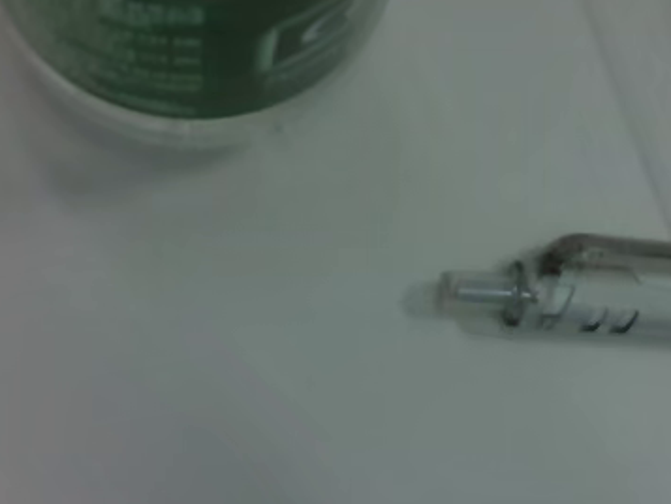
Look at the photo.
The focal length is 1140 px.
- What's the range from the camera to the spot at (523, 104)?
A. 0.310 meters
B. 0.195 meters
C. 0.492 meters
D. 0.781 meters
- B
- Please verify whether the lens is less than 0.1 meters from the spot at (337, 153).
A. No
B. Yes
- A
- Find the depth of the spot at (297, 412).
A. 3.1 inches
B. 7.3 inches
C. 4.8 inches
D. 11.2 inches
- B
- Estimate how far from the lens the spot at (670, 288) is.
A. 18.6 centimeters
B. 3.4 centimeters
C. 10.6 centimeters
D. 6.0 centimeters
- A
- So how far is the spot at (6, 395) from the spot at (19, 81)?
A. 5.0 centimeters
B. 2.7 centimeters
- A
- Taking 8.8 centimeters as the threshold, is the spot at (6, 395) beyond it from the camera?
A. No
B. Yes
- B
